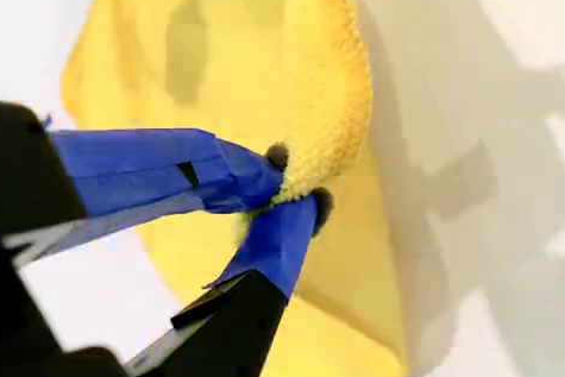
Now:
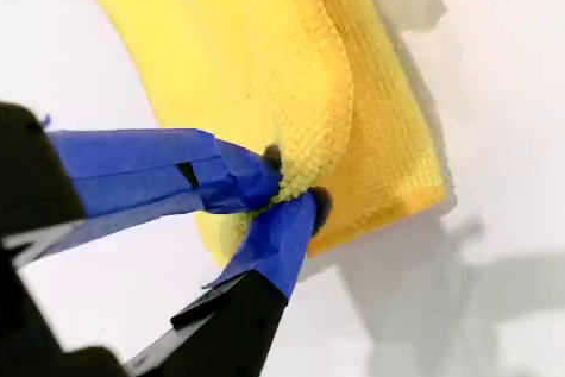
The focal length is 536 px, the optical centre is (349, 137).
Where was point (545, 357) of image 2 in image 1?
out of view
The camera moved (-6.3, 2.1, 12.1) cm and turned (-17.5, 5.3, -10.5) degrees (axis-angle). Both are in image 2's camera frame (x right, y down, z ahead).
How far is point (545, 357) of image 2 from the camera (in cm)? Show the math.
In image 1: out of view, so can't triangulate
Estimated depth ≈ 17.6 cm
